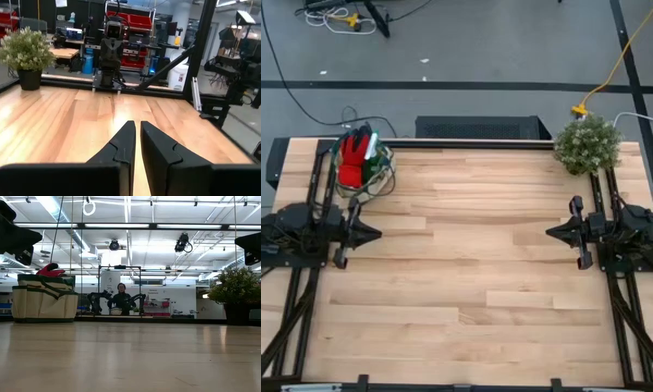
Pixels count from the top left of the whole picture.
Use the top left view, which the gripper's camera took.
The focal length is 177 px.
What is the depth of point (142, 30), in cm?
441.6
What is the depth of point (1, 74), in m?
3.41
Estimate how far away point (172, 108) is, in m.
0.68
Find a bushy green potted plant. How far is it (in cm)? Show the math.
Location: (26, 52)
Opposite edges: (12, 68), (45, 41)
Span in pixels = sqrt((45 - 12)^2 + (68 - 41)^2) = 43 px
True span: about 14.8 cm
Distance from the camera = focal length * true span / span in pixels = 177 * 14.8 / 43 = 60.9 cm
